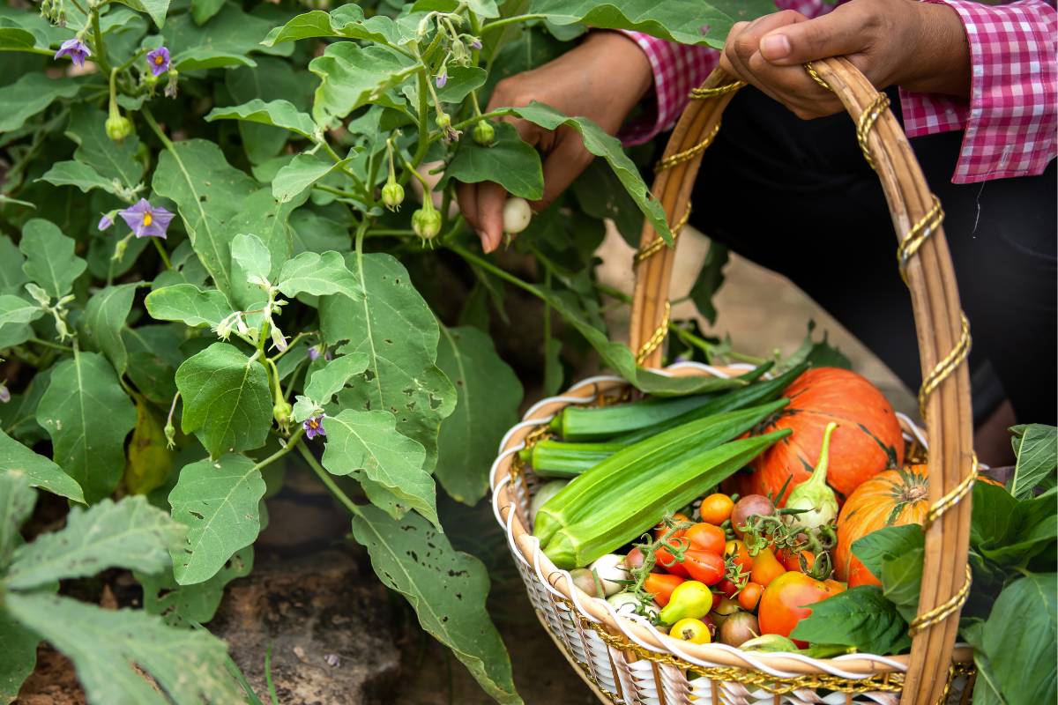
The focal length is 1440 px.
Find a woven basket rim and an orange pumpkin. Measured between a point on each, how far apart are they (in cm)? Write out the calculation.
Woven basket rim: pixel (637, 625), depth ~ 79.7 cm
Orange pumpkin: pixel (850, 439), depth ~ 93.2 cm
Gap across the image ~ 17.6 cm
Depth gap = 93.2 - 79.7 = 13.5 cm
Distance = sqrt(gap across the image**2 + depth gap**2) = sqrt(17.6**2 + 13.5**2) = 22.2 cm
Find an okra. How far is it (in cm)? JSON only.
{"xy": [651, 500], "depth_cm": 89.3}
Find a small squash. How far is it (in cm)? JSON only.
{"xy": [878, 514], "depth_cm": 85.5}
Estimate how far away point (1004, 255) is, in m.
1.03
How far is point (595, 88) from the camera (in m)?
0.97
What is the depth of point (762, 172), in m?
1.16
